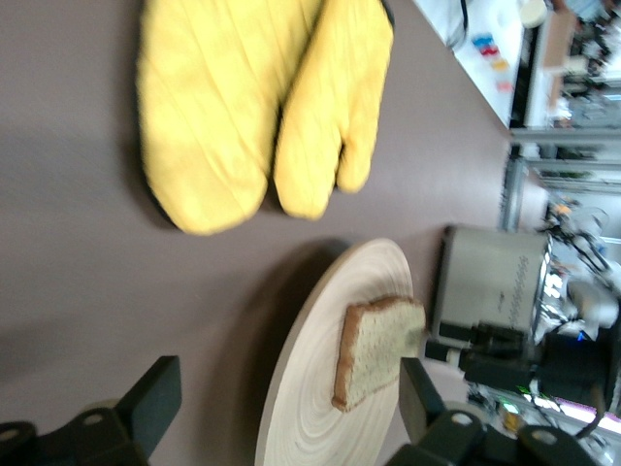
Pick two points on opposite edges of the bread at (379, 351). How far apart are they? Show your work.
Actual size ≈ 10.9 cm
Edge pixels: (371, 394), (390, 295)
Apparent size = √((390 - 371)² + (394 - 295)²) = 101 px
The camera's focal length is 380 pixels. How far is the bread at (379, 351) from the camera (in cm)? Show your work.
Depth = focal length × actual size / apparent size = 380 × 10.9 / 101 = 41.0 cm
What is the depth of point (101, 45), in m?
0.168
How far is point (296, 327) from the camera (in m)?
0.267
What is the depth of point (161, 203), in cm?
19.1
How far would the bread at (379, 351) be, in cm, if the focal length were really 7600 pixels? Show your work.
Depth = focal length × actual size / apparent size = 7600 × 10.9 / 101 = 820.2 cm
